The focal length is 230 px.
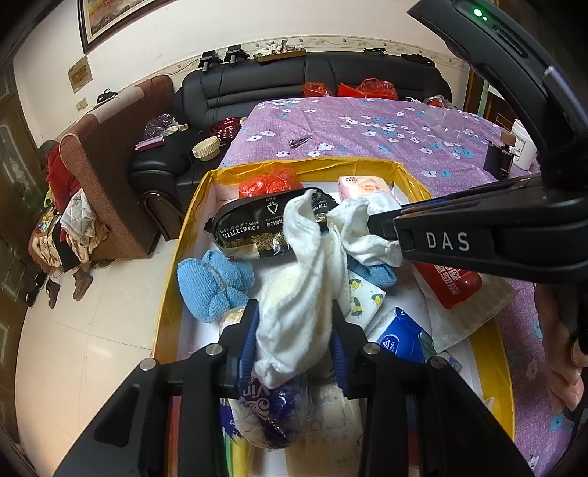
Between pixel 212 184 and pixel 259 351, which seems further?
pixel 212 184

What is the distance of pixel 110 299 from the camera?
1.06 m

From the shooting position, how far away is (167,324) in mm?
129

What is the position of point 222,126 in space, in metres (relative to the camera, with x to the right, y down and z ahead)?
(-0.411, -0.696, 1.137)

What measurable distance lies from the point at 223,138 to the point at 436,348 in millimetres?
1295

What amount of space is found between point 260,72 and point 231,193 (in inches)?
50.37

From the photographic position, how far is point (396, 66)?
3.317 ft

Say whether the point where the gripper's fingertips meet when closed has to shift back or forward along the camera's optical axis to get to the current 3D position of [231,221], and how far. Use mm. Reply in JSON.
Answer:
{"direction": "forward", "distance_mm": 41}

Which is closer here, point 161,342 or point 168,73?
point 161,342

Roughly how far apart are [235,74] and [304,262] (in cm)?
147.6

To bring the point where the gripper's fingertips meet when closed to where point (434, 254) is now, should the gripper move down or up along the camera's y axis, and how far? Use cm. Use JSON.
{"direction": "up", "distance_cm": 3.2}

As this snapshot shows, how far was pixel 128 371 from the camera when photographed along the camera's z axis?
79.8 centimetres

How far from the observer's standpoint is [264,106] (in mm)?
512

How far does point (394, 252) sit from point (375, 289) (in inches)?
1.20

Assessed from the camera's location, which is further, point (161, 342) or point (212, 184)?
point (212, 184)

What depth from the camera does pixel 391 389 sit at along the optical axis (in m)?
0.05

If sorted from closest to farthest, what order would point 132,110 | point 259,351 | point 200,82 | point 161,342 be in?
point 259,351, point 161,342, point 132,110, point 200,82

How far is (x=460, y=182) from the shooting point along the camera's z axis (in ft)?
0.88

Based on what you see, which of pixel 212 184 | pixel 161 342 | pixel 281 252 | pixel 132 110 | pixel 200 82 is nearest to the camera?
pixel 161 342

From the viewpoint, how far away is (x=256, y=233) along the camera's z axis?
17.0cm

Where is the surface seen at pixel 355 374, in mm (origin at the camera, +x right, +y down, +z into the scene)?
(22, 46, 68)

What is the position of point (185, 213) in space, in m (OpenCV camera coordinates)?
(-0.589, -0.180, 1.131)

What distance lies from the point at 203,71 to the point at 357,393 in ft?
5.43

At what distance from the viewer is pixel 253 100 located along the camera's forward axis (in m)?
1.16

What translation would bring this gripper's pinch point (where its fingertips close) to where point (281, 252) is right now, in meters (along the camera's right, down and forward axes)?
(-0.009, -0.030, 0.040)

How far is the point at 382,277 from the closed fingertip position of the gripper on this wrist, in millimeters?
66

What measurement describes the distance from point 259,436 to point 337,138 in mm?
407
